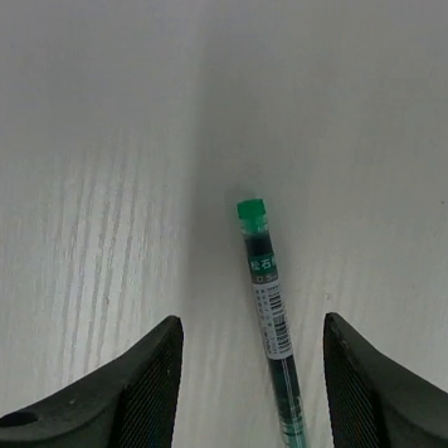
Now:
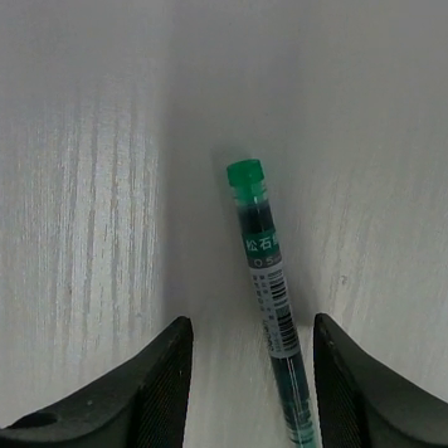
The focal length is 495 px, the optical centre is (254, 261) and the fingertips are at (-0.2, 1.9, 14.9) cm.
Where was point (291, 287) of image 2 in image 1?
[286, 300]
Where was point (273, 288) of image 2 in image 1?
[271, 300]
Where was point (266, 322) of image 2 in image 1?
[265, 329]
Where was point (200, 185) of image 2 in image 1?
[216, 218]
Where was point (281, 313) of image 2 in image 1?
[277, 321]
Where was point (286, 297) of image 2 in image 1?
[281, 308]
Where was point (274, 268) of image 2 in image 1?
[273, 284]
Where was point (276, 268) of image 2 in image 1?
[274, 284]
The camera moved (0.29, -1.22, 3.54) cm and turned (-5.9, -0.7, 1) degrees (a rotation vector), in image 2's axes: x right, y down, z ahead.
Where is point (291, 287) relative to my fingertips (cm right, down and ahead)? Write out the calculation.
Same point in image 1: (286, 300)
Lens distortion: small
Without the rotation = (286, 300) rotated by (5.9, 0.7, -1) degrees = (292, 248)
Shift in y = 248 - 287 = -39 px
Pixels from centre = 248 - 261 = -13 px
Depth = (focal length * move down - pixels from centre * move ahead) / shift = (495 * (-1.22) - (-13) * 3.54) / (-39) = (-603.9 - (-46.02)) / (-39) = -557.88 / (-39) = 14.3 cm
Right of the camera = (x - centre x) * depth / focal length = (291 - 254) * 14.3 / 495 = 1.1 cm
Down from the camera = (y - centre y) * depth / focal length = (287 - 261) * 14.3 / 495 = 0.8 cm
Offset = (right, down, depth) - fingertips = (1.1, 0.8, 14.3) - (-0.2, 1.9, 14.9) = (1.3, -1.1, -0.6) cm
Would the fingertips close on that exact spot? maybe
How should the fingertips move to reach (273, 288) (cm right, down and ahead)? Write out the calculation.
Same point in image 1: (271, 300)
Lens distortion: small
Without the rotation = (271, 300) rotated by (5.9, 0.7, -1) degrees = (277, 249)
Shift in y = 249 - 288 = -39 px
Pixels from centre = 249 - 261 = -12 px
Depth = (focal length * move down - pixels from centre * move ahead) / shift = (495 * (-1.22) - (-12) * 3.54) / (-39) = (-603.9 - (-42.48)) / (-39) = -561.42 / (-39) = 14.4 cm
Right of the camera = (x - centre x) * depth / focal length = (273 - 254) * 14.4 / 495 = 0.6 cm
Down from the camera = (y - centre y) * depth / focal length = (288 - 261) * 14.4 / 495 = 0.8 cm
Offset = (right, down, depth) - fingertips = (0.6, 0.8, 14.4) - (-0.2, 1.9, 14.9) = (0.8, -1.1, -0.5) cm
Would the fingertips close on that exact spot? maybe
